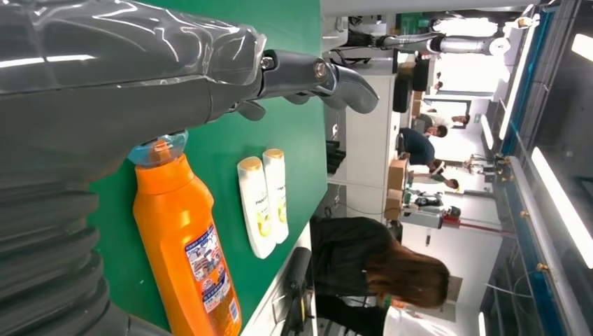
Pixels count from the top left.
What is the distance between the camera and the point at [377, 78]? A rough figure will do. 2.1 m, roughly.
